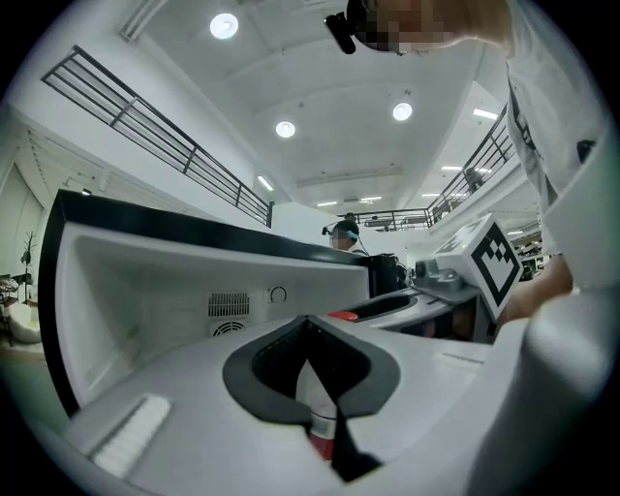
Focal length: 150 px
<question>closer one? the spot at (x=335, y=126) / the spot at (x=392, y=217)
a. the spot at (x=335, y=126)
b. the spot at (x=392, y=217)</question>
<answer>a.</answer>
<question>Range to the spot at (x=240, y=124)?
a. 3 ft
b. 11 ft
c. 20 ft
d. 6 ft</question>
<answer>b.</answer>
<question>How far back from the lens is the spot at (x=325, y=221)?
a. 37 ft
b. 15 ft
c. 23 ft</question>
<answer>b.</answer>
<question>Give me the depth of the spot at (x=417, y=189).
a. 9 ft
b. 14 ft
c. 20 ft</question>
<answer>c.</answer>
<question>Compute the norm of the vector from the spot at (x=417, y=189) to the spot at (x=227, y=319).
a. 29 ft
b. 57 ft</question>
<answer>a.</answer>
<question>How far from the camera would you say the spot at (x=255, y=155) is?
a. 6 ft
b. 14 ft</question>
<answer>b.</answer>
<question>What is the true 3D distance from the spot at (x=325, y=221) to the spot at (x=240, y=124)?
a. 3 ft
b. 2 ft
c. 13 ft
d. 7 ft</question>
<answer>c.</answer>
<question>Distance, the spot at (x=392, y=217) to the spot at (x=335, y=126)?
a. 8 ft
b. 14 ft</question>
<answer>b.</answer>
